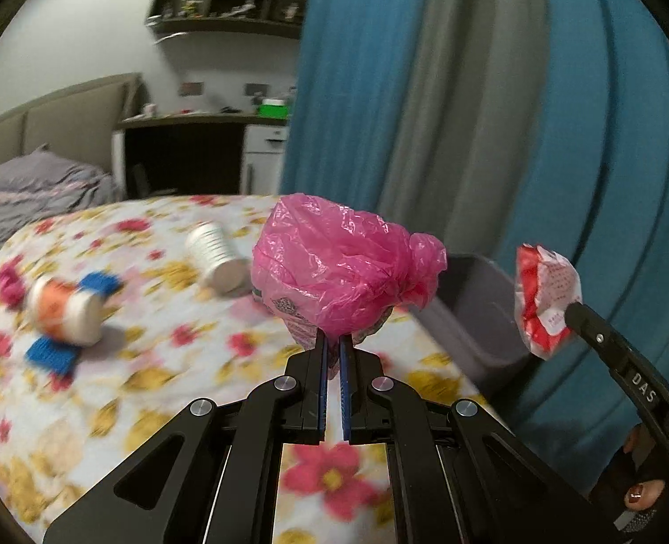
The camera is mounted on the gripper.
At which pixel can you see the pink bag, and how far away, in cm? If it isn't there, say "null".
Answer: (341, 271), 10 cm
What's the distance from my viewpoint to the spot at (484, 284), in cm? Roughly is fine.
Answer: About 47 cm from the camera.
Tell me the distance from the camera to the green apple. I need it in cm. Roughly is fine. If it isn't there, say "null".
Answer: null
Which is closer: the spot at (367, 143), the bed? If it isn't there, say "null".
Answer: The bed is in front.
